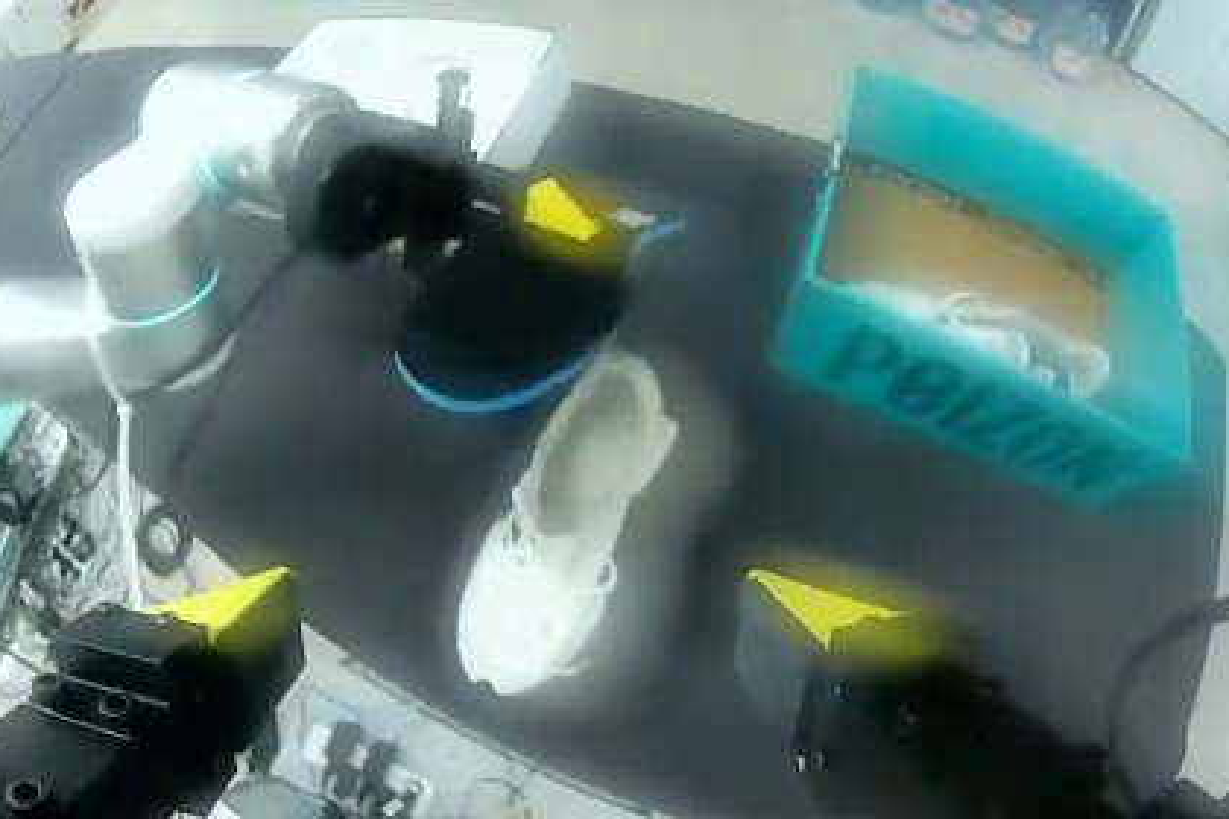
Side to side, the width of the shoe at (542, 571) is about 82 millimeters.
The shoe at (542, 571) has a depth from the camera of 421 millimeters.
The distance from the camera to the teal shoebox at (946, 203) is 571 millimeters.
